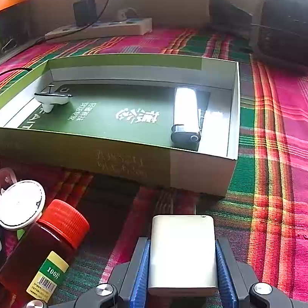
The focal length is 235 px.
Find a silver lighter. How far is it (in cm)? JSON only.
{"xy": [186, 117], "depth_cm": 18.6}
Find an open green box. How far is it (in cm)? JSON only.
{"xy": [106, 163], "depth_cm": 15.1}
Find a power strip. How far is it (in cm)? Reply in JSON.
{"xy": [102, 28], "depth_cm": 39.4}
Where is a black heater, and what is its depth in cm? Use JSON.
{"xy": [290, 30], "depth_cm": 26.2}
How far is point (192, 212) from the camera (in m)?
0.145
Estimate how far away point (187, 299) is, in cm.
11.2
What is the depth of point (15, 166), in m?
0.166
